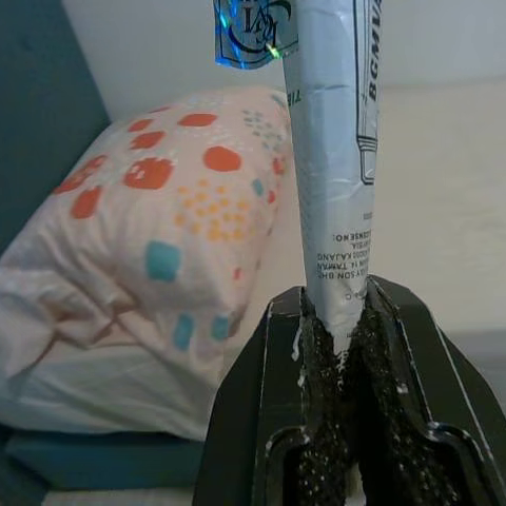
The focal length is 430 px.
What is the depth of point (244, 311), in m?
0.539
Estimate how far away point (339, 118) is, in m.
0.070
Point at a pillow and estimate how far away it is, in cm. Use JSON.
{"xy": [139, 253], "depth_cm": 53.3}
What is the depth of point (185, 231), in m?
0.535
